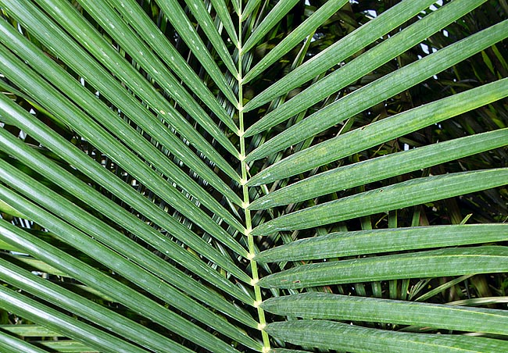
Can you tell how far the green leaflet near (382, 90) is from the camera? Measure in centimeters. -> 106.7
